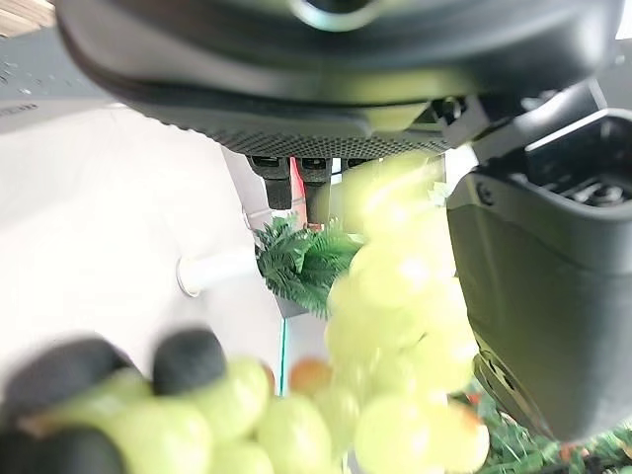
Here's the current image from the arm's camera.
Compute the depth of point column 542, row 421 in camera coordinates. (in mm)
The depth is 76mm.
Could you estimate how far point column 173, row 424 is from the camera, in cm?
I'd say 7.8cm.
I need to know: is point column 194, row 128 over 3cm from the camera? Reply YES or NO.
YES
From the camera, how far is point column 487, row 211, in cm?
The camera is 6.2cm from point column 487, row 211.
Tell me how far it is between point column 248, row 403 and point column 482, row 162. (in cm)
Just about 9.1cm.
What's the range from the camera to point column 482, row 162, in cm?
Close to 6.2cm.
